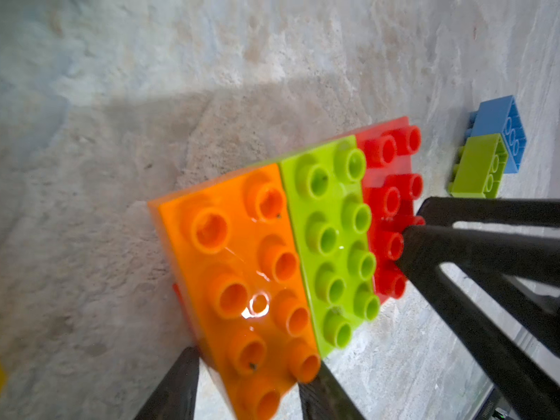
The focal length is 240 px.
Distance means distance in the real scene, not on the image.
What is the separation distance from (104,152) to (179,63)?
0.04m

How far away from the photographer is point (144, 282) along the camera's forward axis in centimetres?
7.4

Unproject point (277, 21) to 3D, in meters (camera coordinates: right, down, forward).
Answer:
(-0.002, -0.072, 0.099)

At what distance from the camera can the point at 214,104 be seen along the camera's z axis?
85 mm

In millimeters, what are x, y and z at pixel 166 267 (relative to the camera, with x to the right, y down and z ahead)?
(-41, 19, 79)

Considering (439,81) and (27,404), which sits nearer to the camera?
(27,404)

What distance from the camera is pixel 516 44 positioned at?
0.877 feet

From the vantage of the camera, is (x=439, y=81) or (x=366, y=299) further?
(x=439, y=81)

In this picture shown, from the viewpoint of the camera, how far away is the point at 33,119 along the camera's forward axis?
55 millimetres

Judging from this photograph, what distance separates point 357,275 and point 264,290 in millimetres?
36

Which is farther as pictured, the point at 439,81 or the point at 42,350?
the point at 439,81

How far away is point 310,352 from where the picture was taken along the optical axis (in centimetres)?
7.0

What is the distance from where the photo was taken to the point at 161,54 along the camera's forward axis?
0.241ft

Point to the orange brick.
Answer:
(243, 261)

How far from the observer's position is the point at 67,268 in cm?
6.1

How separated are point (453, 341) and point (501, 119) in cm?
19.3

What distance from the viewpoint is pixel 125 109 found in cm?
6.8

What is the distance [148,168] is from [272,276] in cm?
5.2
